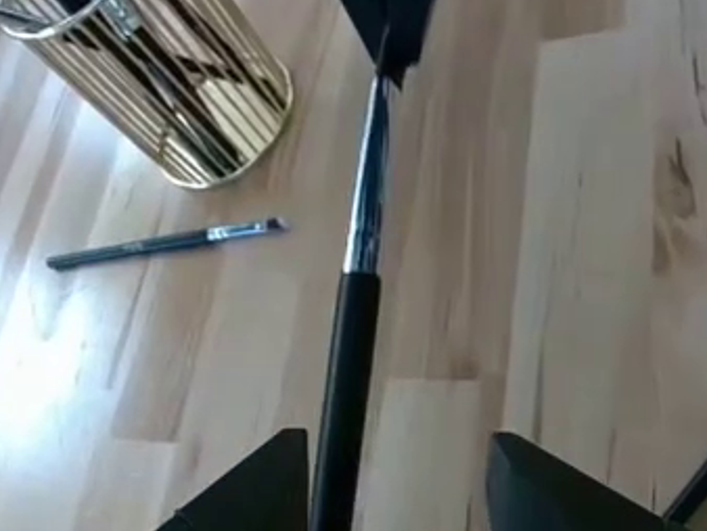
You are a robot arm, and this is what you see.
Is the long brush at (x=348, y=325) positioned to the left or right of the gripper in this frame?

Left

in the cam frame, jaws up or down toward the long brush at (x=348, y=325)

Up

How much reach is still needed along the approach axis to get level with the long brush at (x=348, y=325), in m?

0.021 m

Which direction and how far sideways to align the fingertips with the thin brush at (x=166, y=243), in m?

Left: 0.097 m

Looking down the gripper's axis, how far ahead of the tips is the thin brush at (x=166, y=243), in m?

0.222 m

